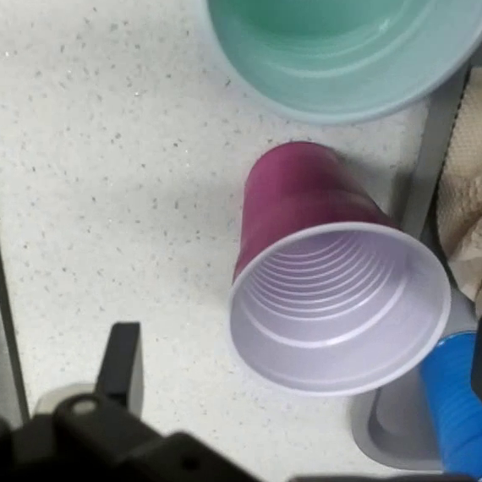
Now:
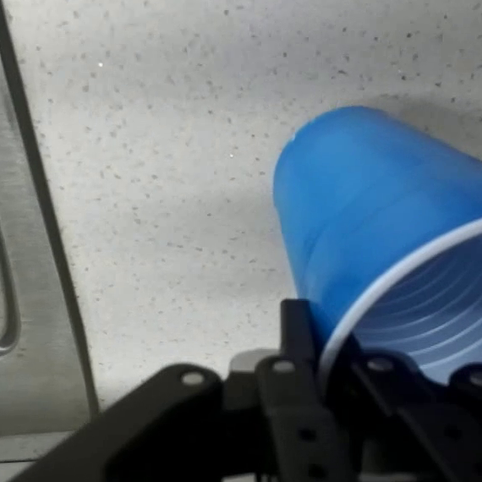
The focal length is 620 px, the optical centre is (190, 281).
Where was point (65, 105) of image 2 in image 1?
[41, 361]
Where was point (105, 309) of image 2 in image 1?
out of view
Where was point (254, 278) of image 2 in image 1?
hidden
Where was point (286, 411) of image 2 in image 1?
on the gripper
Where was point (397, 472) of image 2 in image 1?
on the gripper
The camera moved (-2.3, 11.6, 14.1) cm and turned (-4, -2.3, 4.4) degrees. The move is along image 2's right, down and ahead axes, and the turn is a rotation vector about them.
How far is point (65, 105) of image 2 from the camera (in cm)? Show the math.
Match in image 1: (41, 361)
Lens distortion: small
Corrected for the turn = (41, 361) rotated by (4, 2.3, -4.4) degrees = (73, 327)
Disparity in y = 327 - 105 = 222 px
Pixels from centre = 327 - 281 = 46 px
Depth = (focal length * move down - pixels from centre * move ahead) / disparity = (620 * 11.6 - 46 * 14.1) / 222 = (7192 - 648.6) / 222 = 6543.4 / 222 = 29.5 cm
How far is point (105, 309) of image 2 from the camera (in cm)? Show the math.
Match in image 1: out of view, so can't triangulate
Depth ≈ 37.3 cm
